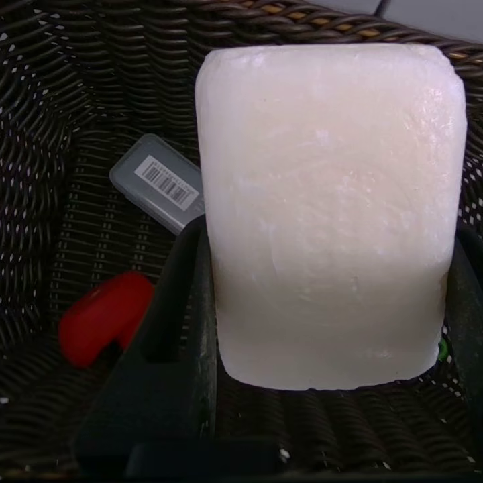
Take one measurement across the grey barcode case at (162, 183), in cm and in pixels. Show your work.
True size ~ 3.9 cm
Edge pixels: (141, 210), (184, 158)
Apparent size = sqrt((184 - 141)**2 + (210 - 158)**2) = 67 px
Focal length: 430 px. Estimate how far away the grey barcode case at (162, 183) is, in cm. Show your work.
Depth = focal length * true size / apparent size = 430 * 3.9 / 67 = 25.0 cm
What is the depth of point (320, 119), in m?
0.091
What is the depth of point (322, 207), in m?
0.095
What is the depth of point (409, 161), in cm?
9.3
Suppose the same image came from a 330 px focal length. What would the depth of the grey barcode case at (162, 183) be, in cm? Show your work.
Depth = focal length * true size / apparent size = 330 * 3.9 / 67 = 19.2 cm
